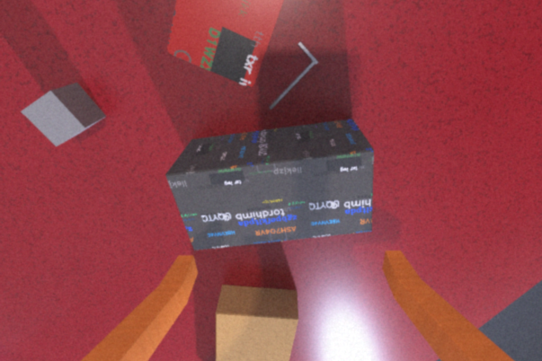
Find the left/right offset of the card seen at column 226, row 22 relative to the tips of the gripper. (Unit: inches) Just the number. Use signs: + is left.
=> 1.3
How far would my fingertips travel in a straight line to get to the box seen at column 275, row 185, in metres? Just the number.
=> 0.050
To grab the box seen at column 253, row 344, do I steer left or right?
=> left
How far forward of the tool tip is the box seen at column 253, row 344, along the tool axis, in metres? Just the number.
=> 0.076
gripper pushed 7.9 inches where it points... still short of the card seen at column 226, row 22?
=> nope
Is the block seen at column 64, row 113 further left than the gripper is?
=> yep
